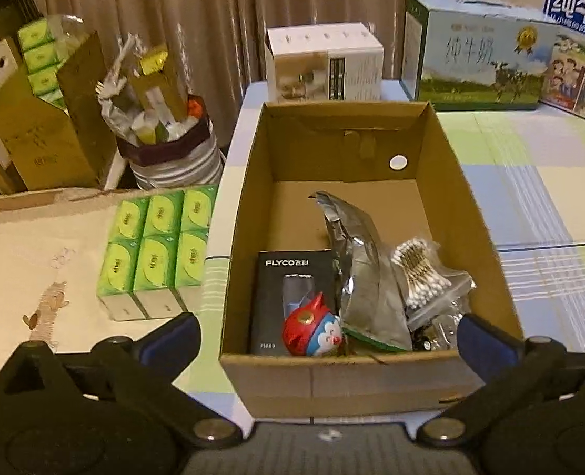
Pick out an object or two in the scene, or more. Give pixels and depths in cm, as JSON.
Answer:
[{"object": "white carton", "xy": [325, 63], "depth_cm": 57.4}, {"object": "open cardboard box", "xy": [466, 224], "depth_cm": 34.4}, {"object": "checked cloth", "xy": [565, 181], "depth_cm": 52.0}]

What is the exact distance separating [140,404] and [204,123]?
45.21 inches

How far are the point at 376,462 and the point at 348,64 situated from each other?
0.61 metres

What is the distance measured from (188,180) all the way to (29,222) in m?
0.52

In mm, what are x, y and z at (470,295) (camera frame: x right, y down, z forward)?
(160, 54, 329)

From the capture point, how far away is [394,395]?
284mm

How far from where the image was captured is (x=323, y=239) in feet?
1.57

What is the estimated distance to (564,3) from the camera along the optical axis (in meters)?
0.51

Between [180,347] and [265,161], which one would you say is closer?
[180,347]

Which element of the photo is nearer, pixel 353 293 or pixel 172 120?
pixel 353 293

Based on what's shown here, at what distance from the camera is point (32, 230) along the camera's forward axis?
3.076 feet

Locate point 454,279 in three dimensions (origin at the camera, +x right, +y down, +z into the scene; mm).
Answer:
(144, 38, 328)

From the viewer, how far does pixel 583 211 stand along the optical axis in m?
0.47

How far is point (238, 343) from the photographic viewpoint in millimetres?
299

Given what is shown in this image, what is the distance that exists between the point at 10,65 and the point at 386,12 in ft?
4.71

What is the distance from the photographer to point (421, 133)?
0.47m

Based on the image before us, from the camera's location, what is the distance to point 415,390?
0.27 meters

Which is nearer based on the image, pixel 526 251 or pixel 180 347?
pixel 180 347
